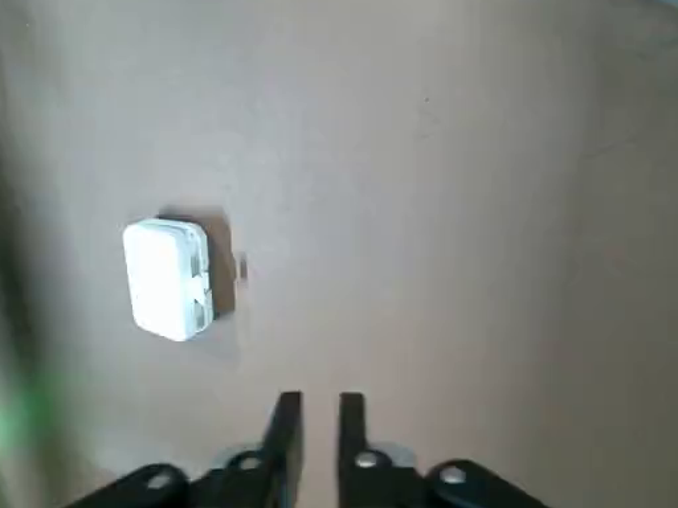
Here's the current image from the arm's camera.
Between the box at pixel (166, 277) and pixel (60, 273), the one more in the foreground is the box at pixel (166, 277).
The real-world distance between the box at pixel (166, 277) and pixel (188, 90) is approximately 16.8 centimeters.
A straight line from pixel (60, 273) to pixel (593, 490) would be 58.2 centimeters long.
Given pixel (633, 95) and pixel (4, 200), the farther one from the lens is pixel (4, 200).
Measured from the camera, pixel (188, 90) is 45.0 centimeters away.
